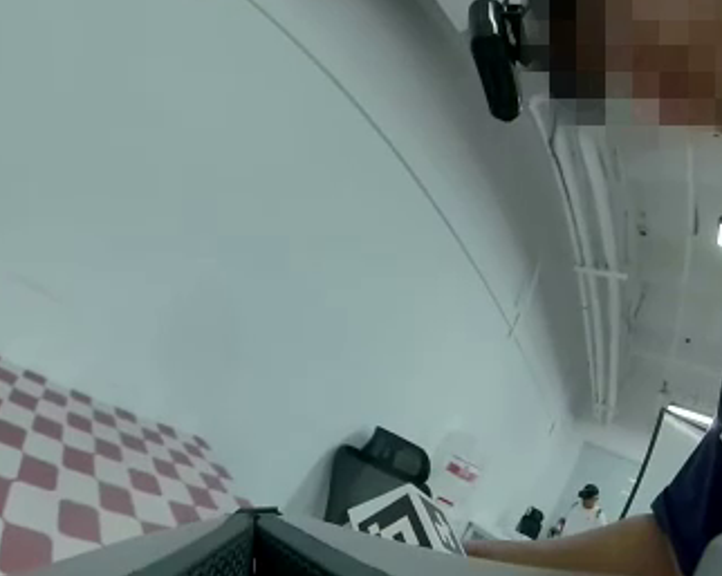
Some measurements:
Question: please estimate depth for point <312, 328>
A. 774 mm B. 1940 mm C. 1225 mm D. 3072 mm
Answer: C

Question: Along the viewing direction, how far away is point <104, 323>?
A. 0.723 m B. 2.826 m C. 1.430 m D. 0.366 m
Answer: A

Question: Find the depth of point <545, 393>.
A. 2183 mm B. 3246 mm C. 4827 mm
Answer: B

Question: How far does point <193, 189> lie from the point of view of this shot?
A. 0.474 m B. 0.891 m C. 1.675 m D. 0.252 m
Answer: B

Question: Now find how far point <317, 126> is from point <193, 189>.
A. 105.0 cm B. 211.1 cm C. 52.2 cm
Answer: C

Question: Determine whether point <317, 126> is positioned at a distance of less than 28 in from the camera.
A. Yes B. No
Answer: B

